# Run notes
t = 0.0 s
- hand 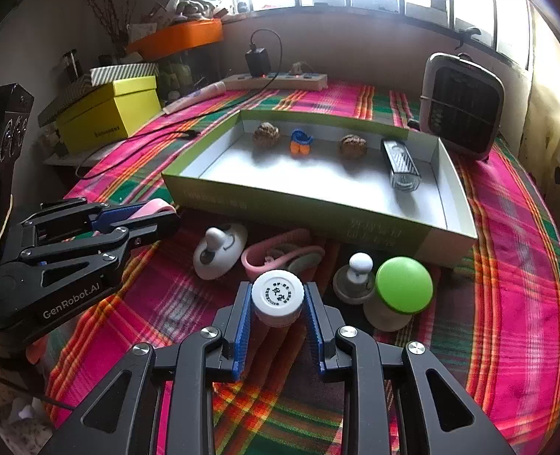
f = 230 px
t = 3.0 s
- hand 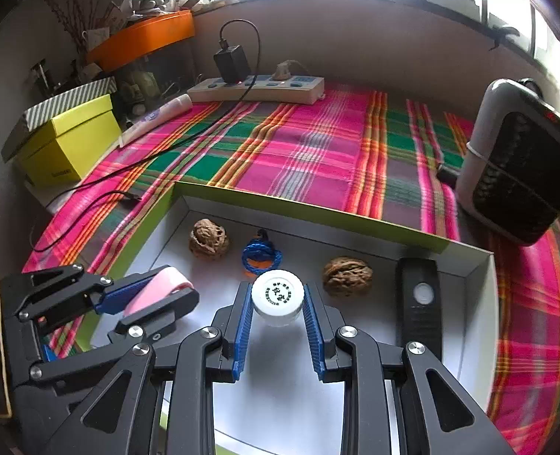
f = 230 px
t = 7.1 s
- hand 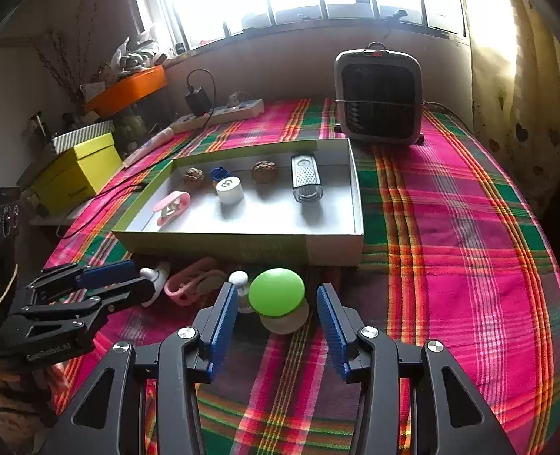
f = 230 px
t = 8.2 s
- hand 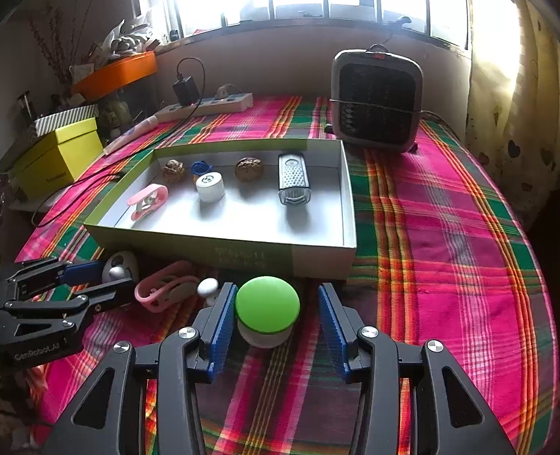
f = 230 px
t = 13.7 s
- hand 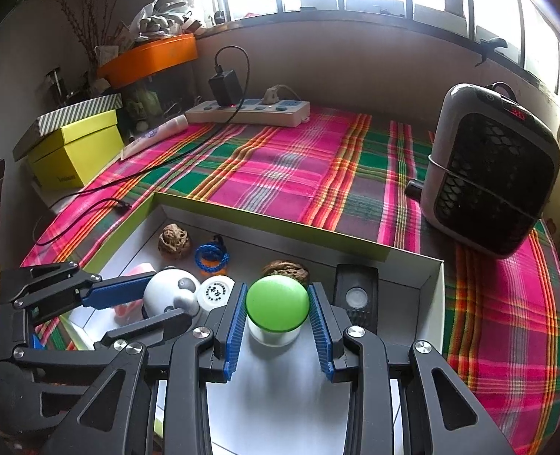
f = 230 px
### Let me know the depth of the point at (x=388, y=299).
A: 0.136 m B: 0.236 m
A

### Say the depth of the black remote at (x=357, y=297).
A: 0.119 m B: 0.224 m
A

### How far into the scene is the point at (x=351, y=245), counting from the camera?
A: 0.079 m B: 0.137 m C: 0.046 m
B

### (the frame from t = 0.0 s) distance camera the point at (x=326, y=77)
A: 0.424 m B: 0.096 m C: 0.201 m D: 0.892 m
A

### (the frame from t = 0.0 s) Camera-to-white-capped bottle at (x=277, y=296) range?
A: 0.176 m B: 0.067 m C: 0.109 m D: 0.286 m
C

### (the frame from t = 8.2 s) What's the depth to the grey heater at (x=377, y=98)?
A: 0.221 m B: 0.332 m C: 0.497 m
A

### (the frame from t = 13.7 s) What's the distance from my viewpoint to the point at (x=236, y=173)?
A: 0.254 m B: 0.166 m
A

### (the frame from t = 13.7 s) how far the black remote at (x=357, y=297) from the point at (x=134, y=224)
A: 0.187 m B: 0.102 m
A

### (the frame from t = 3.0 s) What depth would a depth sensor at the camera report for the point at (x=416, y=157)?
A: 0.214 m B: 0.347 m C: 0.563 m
A

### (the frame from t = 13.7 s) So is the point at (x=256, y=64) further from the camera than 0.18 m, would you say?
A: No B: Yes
B

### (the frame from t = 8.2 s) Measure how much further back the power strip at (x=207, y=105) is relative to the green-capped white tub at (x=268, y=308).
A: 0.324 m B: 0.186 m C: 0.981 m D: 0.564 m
A

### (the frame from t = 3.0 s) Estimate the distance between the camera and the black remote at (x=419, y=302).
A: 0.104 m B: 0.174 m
A

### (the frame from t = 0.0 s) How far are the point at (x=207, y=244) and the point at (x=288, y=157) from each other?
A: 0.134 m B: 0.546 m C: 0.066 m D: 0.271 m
A

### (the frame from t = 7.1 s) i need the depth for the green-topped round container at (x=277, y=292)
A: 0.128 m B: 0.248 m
A

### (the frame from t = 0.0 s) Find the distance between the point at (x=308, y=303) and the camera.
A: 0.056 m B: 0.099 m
B

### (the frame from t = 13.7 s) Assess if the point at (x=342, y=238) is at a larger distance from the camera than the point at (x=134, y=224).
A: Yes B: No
B

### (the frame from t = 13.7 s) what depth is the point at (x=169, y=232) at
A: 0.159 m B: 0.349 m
A

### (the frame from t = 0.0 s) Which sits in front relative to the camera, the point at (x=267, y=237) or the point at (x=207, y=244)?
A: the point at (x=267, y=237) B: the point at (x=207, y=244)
B

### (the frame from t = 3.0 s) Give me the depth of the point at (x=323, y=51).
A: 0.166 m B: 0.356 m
B

